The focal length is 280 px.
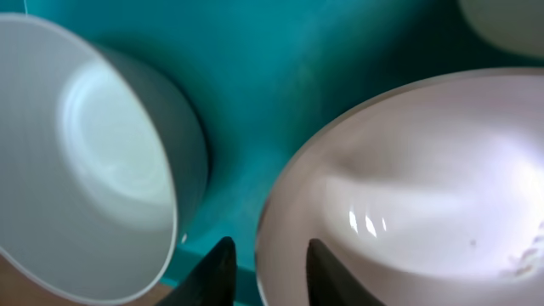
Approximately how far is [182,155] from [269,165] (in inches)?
1.77

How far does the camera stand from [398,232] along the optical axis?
121mm

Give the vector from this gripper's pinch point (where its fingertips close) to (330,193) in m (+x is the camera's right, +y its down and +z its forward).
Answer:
(0.026, -0.017, 0.023)

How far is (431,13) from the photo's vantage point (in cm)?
9.9

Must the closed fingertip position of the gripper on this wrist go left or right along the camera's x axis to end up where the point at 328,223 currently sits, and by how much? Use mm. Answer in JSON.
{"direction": "right", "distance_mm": 26}

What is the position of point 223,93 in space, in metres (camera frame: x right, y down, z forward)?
(-0.022, -0.027, 0.130)

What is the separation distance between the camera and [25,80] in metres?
0.128

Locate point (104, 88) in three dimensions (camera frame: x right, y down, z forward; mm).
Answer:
(-85, -33, 142)

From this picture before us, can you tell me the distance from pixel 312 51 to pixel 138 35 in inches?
3.37

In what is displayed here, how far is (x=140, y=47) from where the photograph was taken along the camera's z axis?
5.31 inches

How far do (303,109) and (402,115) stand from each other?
0.130 feet

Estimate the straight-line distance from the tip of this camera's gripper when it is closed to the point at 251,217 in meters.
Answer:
0.051

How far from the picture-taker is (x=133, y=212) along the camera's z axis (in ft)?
0.518

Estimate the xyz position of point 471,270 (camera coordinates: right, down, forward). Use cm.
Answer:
(8.6, 5.1, 11.6)

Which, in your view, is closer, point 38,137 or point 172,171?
point 172,171

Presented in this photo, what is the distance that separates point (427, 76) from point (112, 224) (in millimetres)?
174

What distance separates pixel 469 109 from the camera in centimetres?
9.5

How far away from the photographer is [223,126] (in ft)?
0.441

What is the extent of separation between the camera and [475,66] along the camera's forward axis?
0.100 meters

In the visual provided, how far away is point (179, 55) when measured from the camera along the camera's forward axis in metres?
0.131

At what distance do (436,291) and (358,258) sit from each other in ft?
0.118

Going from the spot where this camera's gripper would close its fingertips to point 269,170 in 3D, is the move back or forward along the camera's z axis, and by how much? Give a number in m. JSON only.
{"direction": "forward", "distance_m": 0.039}

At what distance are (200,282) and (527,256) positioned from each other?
0.125m

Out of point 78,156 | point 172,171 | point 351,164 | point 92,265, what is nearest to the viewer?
point 172,171

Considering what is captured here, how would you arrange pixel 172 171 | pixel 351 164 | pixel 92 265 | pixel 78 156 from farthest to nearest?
pixel 78 156
pixel 92 265
pixel 351 164
pixel 172 171

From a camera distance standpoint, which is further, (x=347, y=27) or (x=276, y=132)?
(x=276, y=132)
